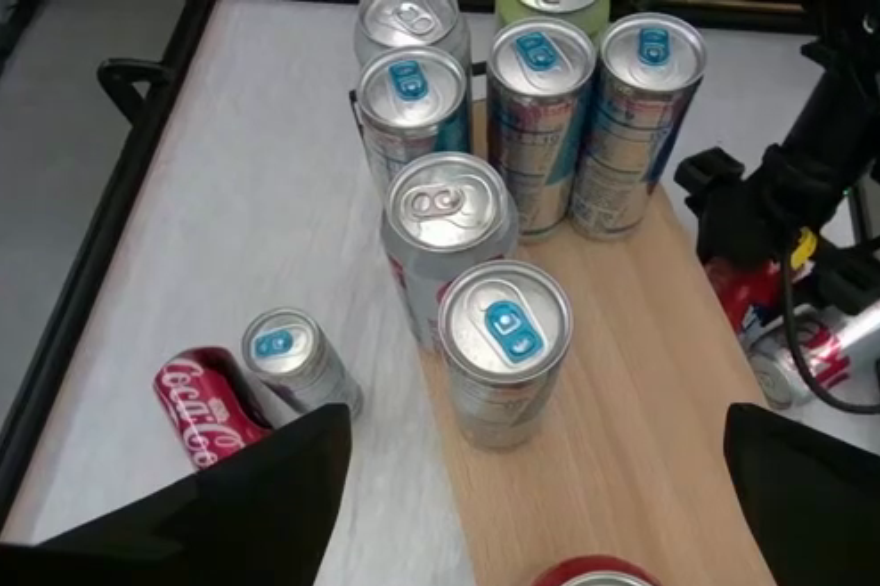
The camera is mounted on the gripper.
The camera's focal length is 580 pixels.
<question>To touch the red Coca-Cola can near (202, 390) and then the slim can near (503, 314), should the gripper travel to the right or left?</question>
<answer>Right</answer>
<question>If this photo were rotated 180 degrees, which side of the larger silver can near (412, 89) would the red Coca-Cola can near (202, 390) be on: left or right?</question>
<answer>Right</answer>
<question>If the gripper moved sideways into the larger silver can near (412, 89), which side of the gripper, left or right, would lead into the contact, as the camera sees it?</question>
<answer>Left</answer>
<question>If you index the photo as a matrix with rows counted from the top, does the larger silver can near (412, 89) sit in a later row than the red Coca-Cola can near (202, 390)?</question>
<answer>No</answer>
